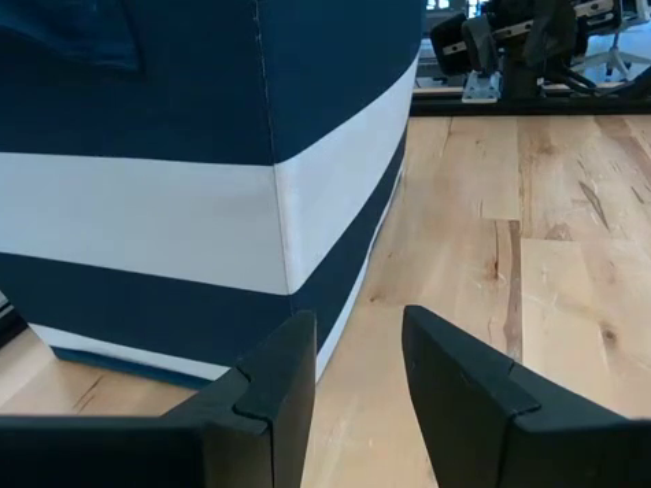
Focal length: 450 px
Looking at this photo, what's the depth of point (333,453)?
23.6cm
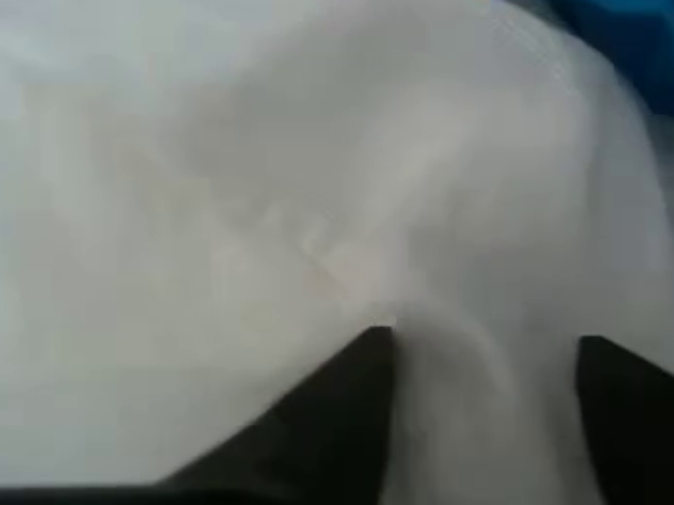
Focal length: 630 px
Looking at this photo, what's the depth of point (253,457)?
6.4cm
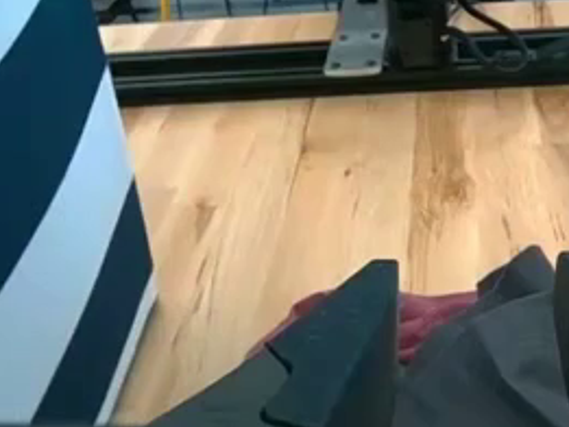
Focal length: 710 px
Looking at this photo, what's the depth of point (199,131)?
62.6cm
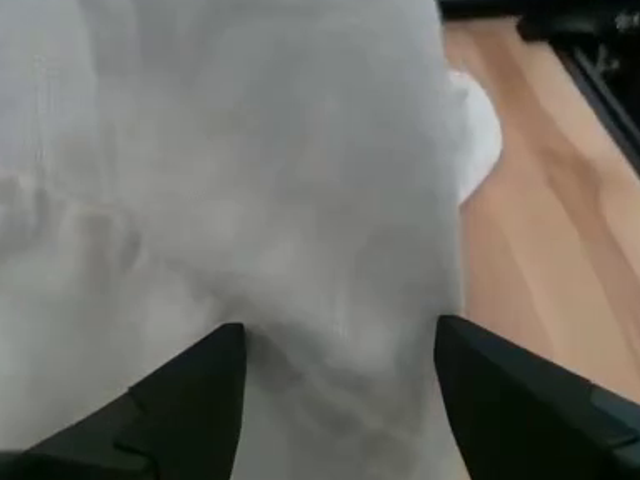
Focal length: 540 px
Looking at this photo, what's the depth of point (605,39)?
48.5cm
